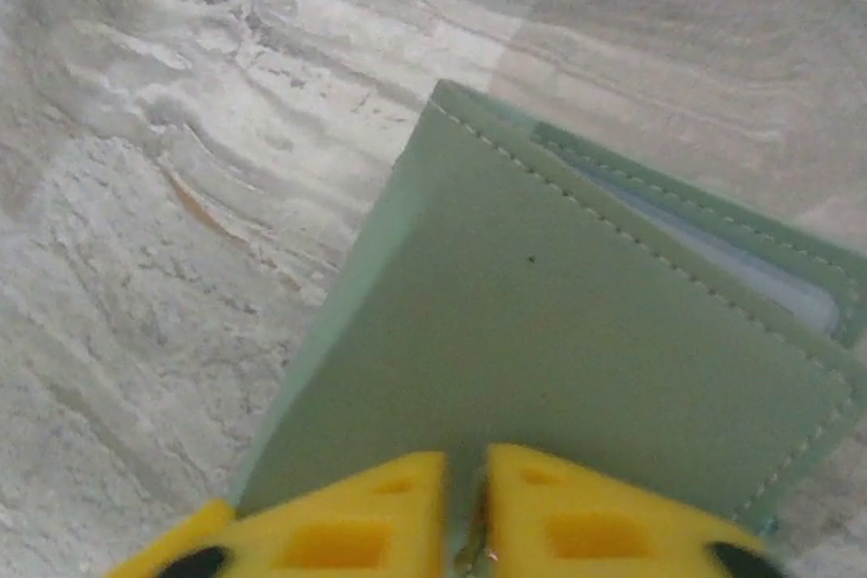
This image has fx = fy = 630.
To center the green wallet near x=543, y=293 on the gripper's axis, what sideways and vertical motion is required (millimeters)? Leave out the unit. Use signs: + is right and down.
10, -28
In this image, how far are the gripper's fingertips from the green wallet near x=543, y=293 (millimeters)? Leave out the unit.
31
